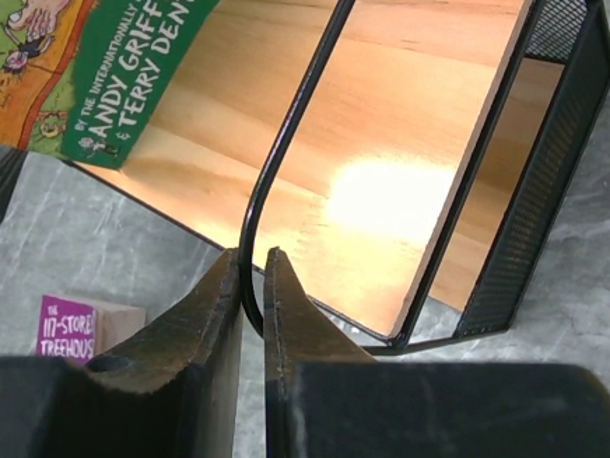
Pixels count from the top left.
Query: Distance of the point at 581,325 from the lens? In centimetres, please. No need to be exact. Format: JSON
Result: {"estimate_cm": 31}
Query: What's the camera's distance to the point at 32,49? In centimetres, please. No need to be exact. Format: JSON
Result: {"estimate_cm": 21}
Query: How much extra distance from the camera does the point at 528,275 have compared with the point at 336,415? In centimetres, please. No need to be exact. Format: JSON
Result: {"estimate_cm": 28}
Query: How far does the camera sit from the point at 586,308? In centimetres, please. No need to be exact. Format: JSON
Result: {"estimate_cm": 31}
